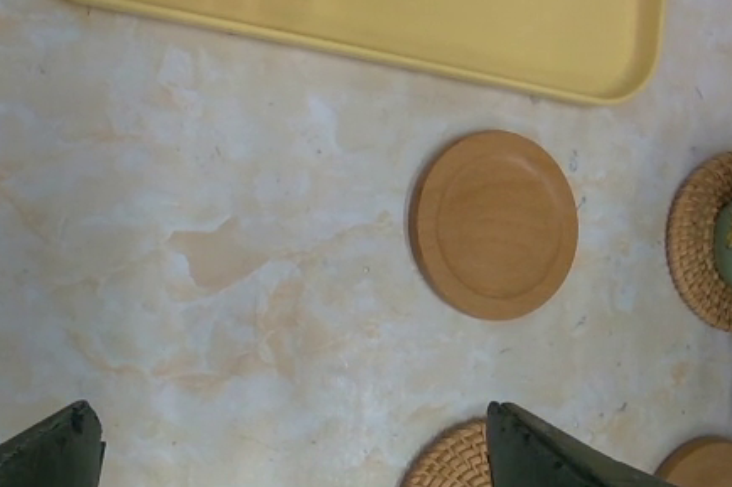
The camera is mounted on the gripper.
Question: If only the left half of the picture were kept, would the part of the yellow tray seen at (554, 14) be cropped out?
Answer: yes

Question: Would a gripper starting at the left edge of the image have more or less risk of hitting the smooth wooden coaster seen at (493, 216) than one at the right edge?
Answer: less

